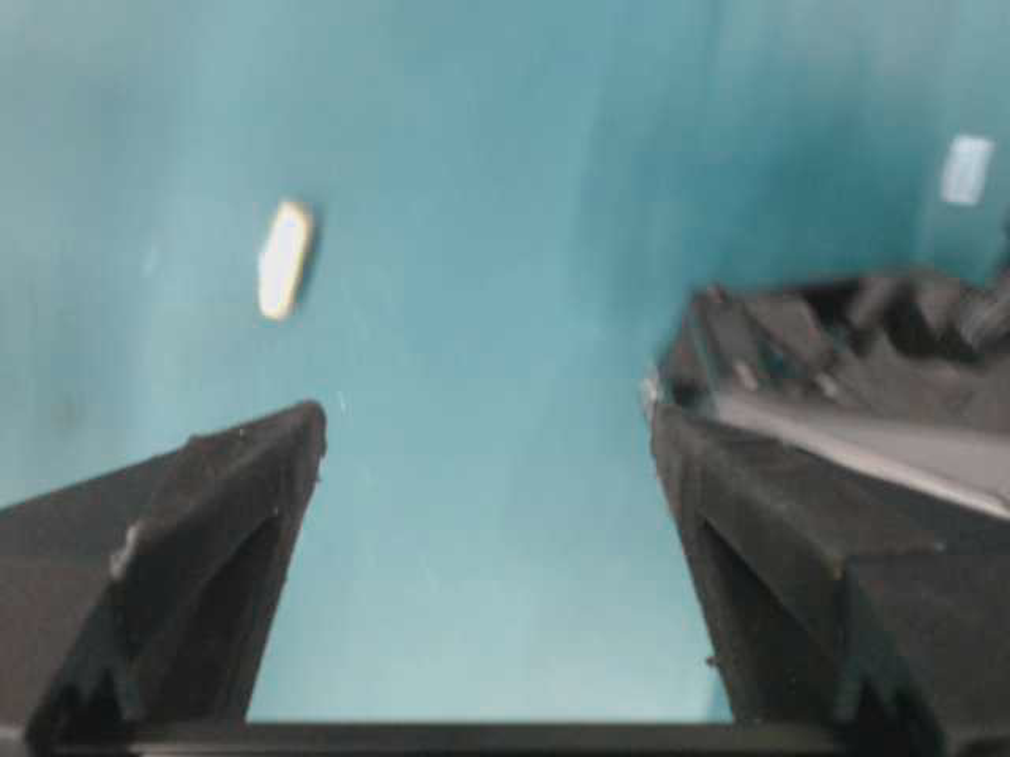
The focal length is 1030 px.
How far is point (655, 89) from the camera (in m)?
0.283
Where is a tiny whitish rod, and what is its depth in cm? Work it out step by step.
Position in the image: (286, 257)
Edge pixels: (267, 316), (298, 203)
Apparent size = √((298 - 267)² + (316 - 203)²) = 117 px
Actual size ≈ 3.1 cm
Distance from the camera = focal length · actual size / apparent size = 1030 · 3.1 / 117 = 27.3 cm
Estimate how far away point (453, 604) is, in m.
0.301
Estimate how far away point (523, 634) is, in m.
0.306
